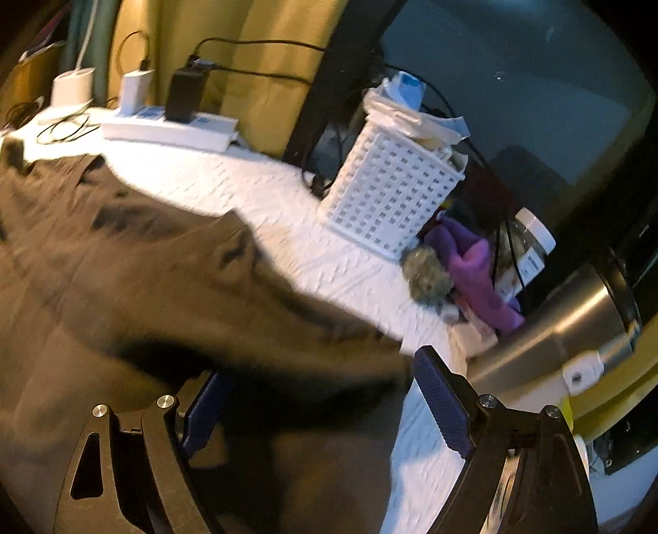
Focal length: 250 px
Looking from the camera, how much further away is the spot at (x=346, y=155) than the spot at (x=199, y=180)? 5.7cm
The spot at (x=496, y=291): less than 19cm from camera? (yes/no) no
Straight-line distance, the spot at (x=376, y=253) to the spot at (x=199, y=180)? 19.4cm
